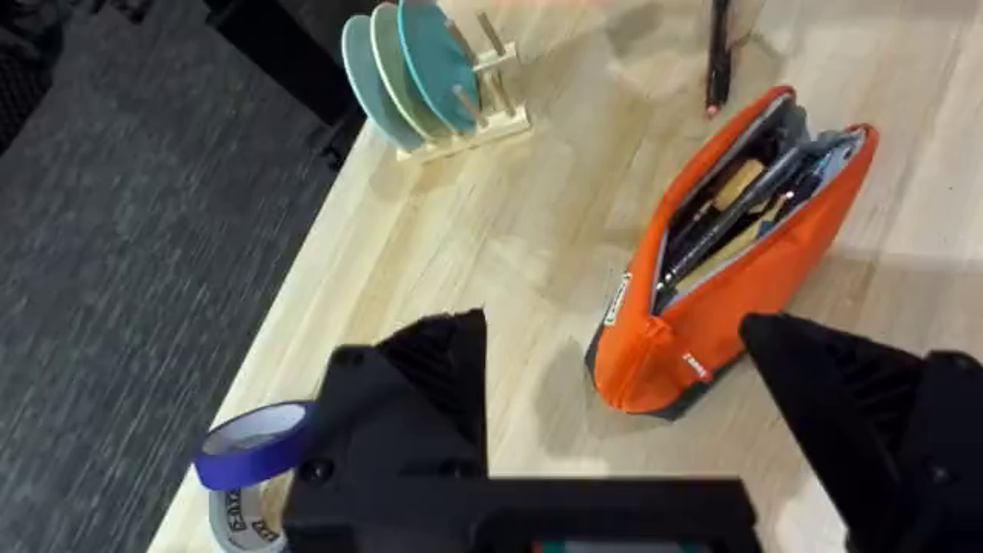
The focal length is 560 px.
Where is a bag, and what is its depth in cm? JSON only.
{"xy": [667, 340], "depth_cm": 30.8}
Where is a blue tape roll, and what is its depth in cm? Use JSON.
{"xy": [237, 463], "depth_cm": 39.9}
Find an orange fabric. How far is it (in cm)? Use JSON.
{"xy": [642, 370], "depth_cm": 32.6}
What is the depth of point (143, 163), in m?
2.034
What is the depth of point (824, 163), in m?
0.352
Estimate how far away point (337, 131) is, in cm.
161.5
